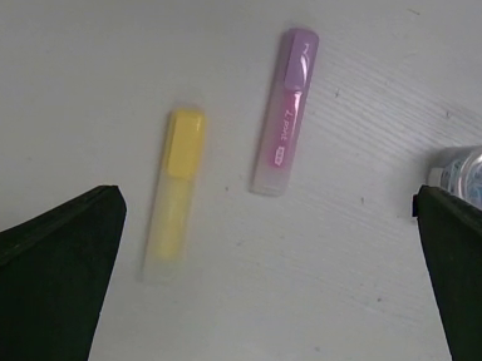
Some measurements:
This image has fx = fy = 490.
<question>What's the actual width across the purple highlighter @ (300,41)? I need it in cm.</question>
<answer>Probably around 2.4 cm.</answer>
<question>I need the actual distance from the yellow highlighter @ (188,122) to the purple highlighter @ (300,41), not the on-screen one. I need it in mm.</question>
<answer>Looks like 94 mm.</answer>
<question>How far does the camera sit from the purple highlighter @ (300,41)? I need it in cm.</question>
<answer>34.0 cm from the camera.</answer>
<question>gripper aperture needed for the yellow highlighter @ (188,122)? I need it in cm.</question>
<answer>Somewhere near 2.3 cm.</answer>
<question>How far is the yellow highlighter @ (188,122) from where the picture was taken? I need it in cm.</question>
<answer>Around 32.4 cm.</answer>
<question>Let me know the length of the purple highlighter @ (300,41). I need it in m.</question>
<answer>I make the purple highlighter @ (300,41) about 0.117 m.</answer>
